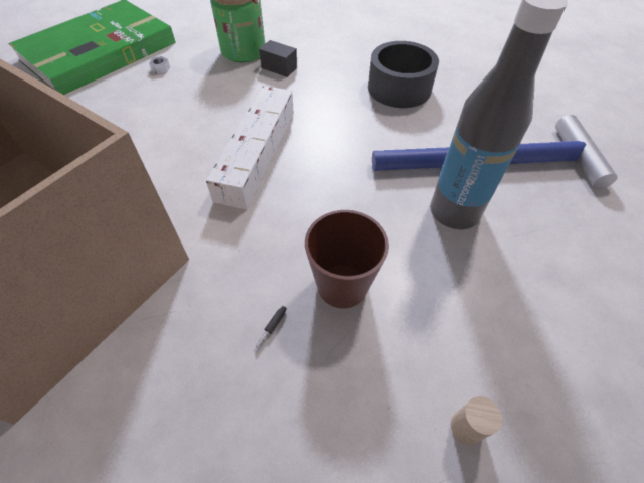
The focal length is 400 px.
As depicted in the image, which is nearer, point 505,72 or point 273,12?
point 505,72

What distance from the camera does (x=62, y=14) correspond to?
73.9 centimetres

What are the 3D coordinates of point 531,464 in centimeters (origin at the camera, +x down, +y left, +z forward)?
(17.7, -16.7, 32.0)

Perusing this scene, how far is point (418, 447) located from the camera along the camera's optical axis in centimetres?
32.7

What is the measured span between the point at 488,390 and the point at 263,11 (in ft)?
2.40

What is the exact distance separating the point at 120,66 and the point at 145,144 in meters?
0.20

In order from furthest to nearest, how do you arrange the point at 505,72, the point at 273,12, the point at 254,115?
the point at 273,12 → the point at 254,115 → the point at 505,72

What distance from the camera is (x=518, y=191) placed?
0.49m

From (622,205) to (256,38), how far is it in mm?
553

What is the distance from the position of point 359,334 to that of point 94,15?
69.8 centimetres

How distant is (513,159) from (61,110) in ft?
1.58

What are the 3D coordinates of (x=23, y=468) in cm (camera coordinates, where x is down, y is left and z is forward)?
(17.8, 23.5, 31.7)

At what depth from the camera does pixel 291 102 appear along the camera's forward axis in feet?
1.81

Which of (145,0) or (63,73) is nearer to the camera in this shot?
(63,73)

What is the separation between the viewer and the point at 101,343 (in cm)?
37.6

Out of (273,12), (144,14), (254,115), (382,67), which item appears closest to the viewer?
(254,115)

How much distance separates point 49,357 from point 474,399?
1.125ft

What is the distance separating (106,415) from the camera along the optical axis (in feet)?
1.12

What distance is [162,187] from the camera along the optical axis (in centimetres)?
49.1

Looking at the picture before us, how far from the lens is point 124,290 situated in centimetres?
36.9

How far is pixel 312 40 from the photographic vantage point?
0.69 meters

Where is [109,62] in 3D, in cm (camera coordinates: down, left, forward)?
(-27.5, 32.8, 62.1)
